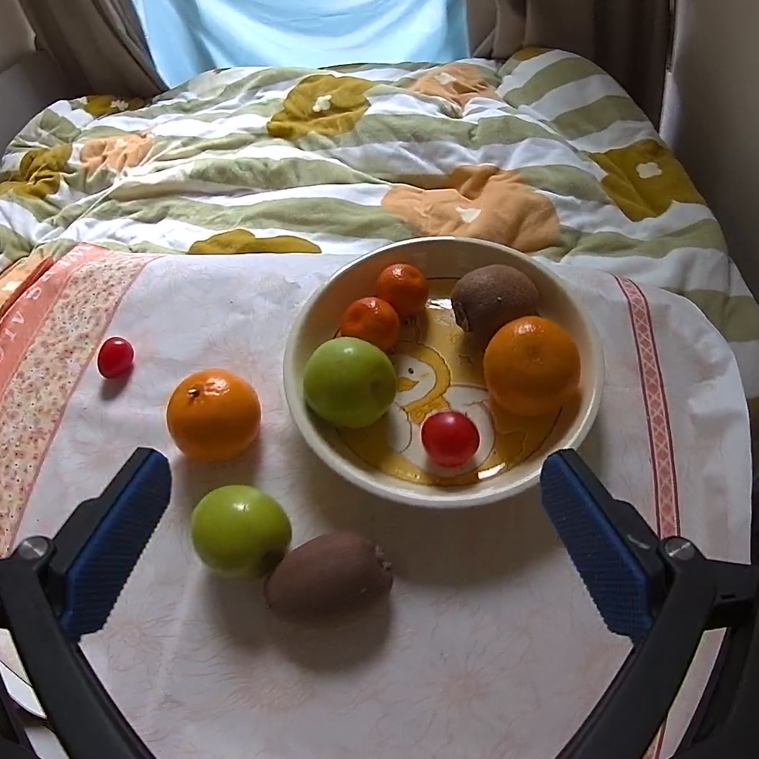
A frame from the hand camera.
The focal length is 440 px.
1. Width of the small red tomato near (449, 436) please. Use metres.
0.029 metres wide.
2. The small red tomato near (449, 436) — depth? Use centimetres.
Close to 22.9 centimetres.
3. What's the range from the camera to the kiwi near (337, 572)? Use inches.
7.5 inches or so.
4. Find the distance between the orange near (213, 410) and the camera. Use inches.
Depth: 9.7 inches.
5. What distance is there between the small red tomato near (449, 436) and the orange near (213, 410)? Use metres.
Estimated: 0.135 metres.
